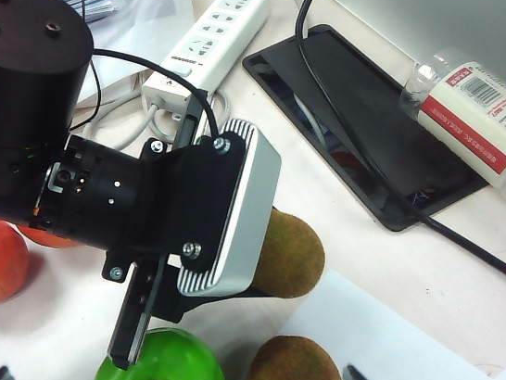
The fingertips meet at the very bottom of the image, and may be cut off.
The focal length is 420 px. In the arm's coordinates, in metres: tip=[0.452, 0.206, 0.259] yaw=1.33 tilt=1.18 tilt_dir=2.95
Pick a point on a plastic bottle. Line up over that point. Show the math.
Plastic bottle: pixel (466, 107)
Going straight down, the gripper lands: below the picture
Gap right in the picture ≈ 0.180 m
Gap up in the picture ≈ 0.233 m
Picture right, in the arm's axes = (cos(yaw), sin(yaw)) = (cos(1.33), sin(1.33)) = (0.238, 0.971)
Picture up, in the arm's axes = (-sin(yaw), cos(yaw)) = (-0.971, 0.238)
Move = gap right × picture right + gap up × picture up = 0.180 × (0.238, 0.971) + 0.233 × (-0.971, 0.238) = (-0.183, 0.230) m
New position = tip + move = (0.452, 0.206) + (-0.183, 0.230) = (0.269, 0.436) m
Length of the move = √((-0.183)² + 0.230²) = 0.294 m
Lined up already (within 0.02 m)? 0.294 ≥ 0.02, so no
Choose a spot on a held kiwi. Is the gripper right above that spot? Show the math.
Held kiwi: pixel (290, 249)
Going straight down, the gripper lands: below the picture
Gap right in the picture ≈ 0.035 m
Gap up in the picture ≈ 0.098 m
Picture right, in the arm's axes = (cos(yaw), sin(yaw)) = (cos(1.33), sin(1.33)) = (0.238, 0.971)
Picture up, in the arm's axes = (-sin(yaw), cos(yaw)) = (-0.971, 0.238)
Move = gap right × picture right + gap up × picture up = 0.035 × (0.238, 0.971) + 0.098 × (-0.971, 0.238) = (-0.087, 0.057) m
New position = tip + move = (0.452, 0.206) + (-0.087, 0.057) = (0.365, 0.263) m
Length of the move = √((-0.087)² + 0.057²) = 0.104 m
Lined up (within 0.02 m)? 0.104 ≥ 0.02, so no
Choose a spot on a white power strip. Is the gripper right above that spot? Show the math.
White power strip: pixel (211, 38)
Going straight down, the gripper lands: below the picture
Gap right in the picture ≈ -0.026 m
Gap up in the picture ≈ 0.386 m
Picture right, in the arm's axes = (cos(yaw), sin(yaw)) = (cos(1.33), sin(1.33)) = (0.238, 0.971)
Picture up, in the arm's axes = (-sin(yaw), cos(yaw)) = (-0.971, 0.238)
Move = gap right × picture right + gap up × picture up = -0.026 × (0.238, 0.971) + 0.386 × (-0.971, 0.238) = (-0.381, 0.067) m
New position = tip + move = (0.452, 0.206) + (-0.381, 0.067) = (0.071, 0.273) m
Length of the move = √((-0.381)² + 0.067²) = 0.387 m
Lined up (within 0.02 m)? 0.387 ≥ 0.02, so no
